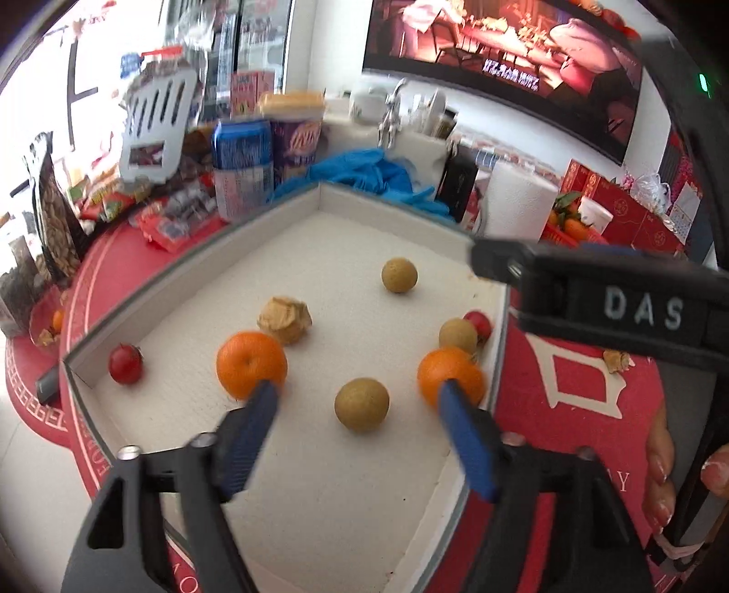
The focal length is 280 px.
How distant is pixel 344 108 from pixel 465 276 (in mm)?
276

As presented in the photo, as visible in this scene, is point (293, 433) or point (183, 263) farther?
point (183, 263)

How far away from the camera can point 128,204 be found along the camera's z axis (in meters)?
0.260

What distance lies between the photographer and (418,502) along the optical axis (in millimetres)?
109

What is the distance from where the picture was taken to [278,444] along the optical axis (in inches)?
4.82

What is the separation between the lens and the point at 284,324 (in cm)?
14.9

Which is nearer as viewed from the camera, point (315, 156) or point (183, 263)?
point (183, 263)

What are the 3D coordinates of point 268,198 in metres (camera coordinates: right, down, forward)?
(-0.092, -0.116, 0.262)

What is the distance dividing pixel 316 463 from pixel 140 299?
0.144 meters

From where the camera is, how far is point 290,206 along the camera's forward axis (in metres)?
0.253

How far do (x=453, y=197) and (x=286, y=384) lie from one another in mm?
276

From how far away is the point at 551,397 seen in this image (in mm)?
160

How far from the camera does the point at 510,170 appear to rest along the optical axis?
226 millimetres

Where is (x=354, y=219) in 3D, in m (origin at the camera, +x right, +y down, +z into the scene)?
(-0.003, -0.096, 0.282)

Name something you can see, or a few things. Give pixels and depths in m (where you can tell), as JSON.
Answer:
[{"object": "shallow white tray", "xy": [191, 269], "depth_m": 0.174}, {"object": "husked physalis", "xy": [285, 318], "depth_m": 0.150}, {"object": "black bar", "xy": [606, 300]}]

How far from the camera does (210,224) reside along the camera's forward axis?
263 mm

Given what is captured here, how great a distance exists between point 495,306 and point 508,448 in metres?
0.148

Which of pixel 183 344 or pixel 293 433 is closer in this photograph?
pixel 293 433
